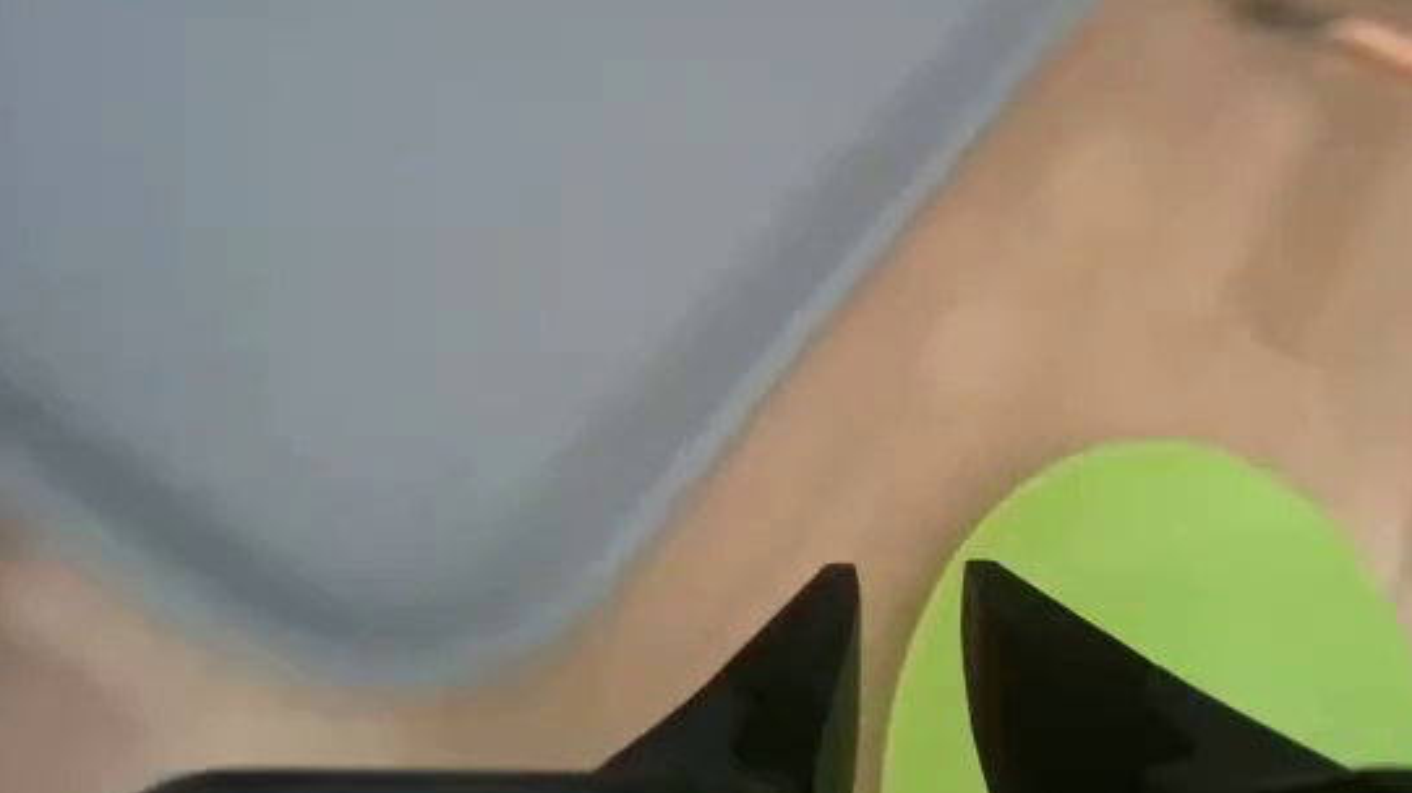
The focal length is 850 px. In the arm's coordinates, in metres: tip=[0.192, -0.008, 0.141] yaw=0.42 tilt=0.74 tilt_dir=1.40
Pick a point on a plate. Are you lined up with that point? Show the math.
Plate: pixel (1191, 590)
Spot straight below the gripper: (617, 638)
Offset right in the image ≈ 0.218 m
Offset up in the image ≈ 0.020 m
Image right, in the arm's axes = (cos(yaw), sin(yaw)) = (cos(0.42), sin(0.42)) = (0.913, 0.408)
Image up, in the arm's axes = (-sin(yaw), cos(yaw)) = (-0.408, 0.913)
Move = offset right × image right + offset up × image up = 0.218 × (0.913, 0.408) + 0.020 × (-0.408, 0.913) = (0.191, 0.107) m
Goal = tip + move = (0.192, -0.008) + (0.191, 0.107) = (0.383, 0.099) m
Distance to move = √(0.191² + 0.107²) = 0.219 m
Lined up (within 0.02 m)? 0.219 ≥ 0.02, so no
